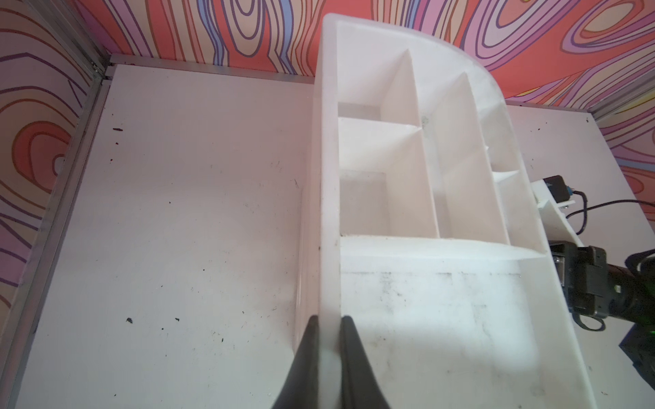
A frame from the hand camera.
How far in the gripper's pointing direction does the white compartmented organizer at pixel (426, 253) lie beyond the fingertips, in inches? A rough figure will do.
2 in
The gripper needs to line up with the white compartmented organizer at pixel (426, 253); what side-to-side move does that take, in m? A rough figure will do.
right 0.06 m
